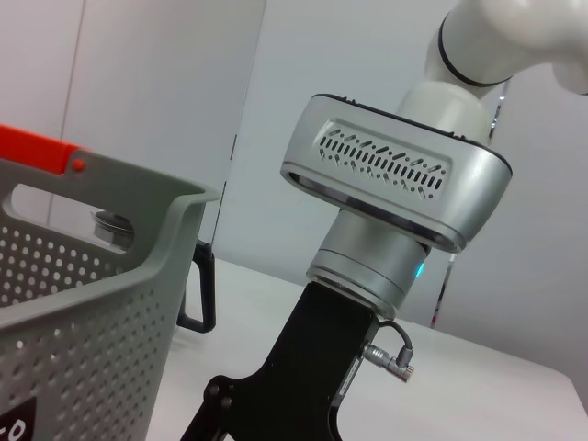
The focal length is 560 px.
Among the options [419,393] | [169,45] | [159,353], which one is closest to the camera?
[159,353]

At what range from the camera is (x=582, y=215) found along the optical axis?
0.828 meters

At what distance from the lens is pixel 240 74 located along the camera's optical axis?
0.900 meters

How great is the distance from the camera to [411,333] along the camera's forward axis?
2.627 ft

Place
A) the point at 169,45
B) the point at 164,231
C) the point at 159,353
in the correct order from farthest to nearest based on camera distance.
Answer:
the point at 169,45 → the point at 159,353 → the point at 164,231

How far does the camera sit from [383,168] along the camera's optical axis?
11.73 inches

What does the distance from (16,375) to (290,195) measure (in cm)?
73.3

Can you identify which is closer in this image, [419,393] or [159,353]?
[159,353]

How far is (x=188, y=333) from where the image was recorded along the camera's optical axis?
61.3 cm

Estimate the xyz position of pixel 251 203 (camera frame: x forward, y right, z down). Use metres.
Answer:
(0.947, -0.062, -0.035)

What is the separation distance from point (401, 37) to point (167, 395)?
63.9 centimetres

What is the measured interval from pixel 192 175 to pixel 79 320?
0.620 meters

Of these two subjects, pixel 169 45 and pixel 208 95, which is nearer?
pixel 169 45

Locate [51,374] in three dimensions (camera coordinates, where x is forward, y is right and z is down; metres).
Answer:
(0.233, -0.097, 0.062)

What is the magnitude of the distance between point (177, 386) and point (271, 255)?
46.8cm

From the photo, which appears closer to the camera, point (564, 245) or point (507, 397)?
point (507, 397)

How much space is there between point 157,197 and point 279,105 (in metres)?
0.570

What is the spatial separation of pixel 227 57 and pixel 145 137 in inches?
8.65

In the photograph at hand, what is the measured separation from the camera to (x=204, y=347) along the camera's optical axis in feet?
1.929

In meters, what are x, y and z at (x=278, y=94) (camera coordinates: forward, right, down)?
(0.913, -0.015, -0.212)

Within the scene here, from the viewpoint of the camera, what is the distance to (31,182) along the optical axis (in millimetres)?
409

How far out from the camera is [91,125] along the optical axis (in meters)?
0.603

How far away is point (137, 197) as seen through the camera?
38.5cm
